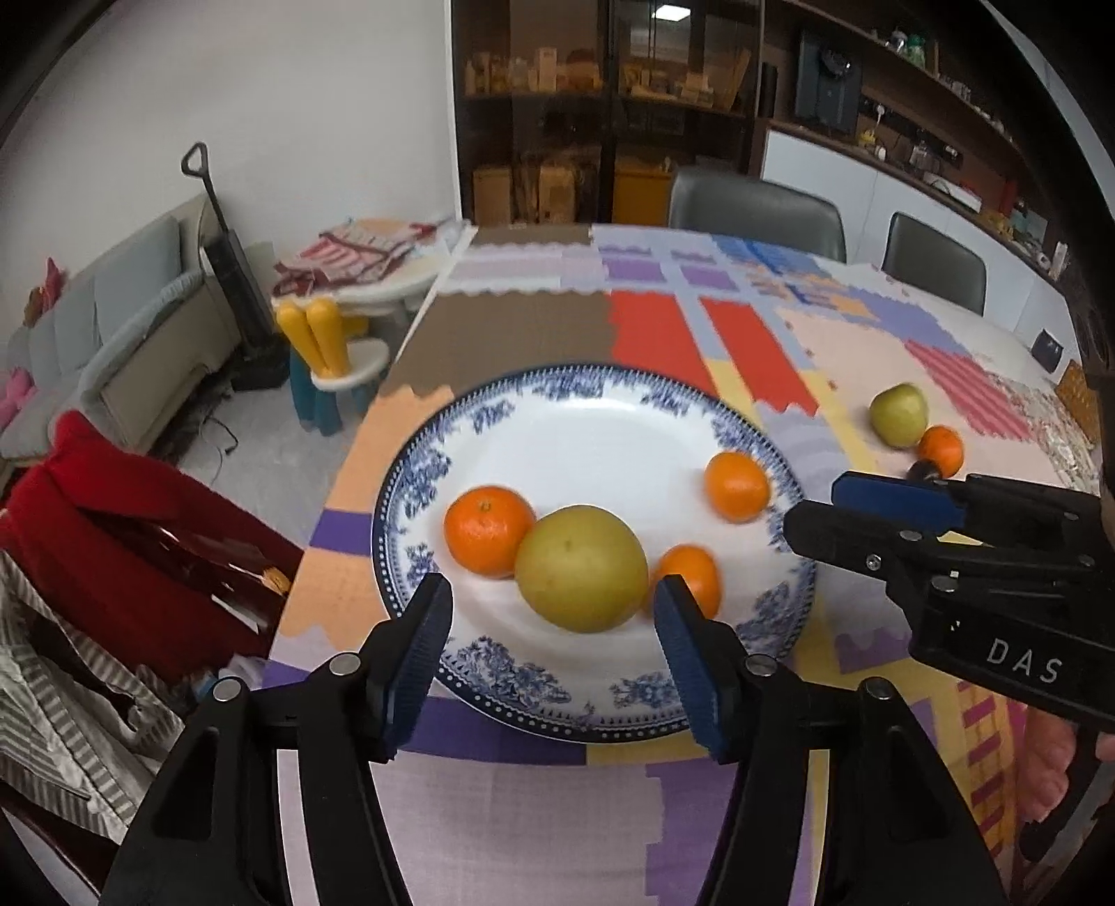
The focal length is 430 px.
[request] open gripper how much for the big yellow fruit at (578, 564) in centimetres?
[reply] ~4.9 cm.
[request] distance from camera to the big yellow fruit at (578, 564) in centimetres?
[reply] ~14.4 cm.
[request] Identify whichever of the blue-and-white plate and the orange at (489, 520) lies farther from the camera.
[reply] The blue-and-white plate.
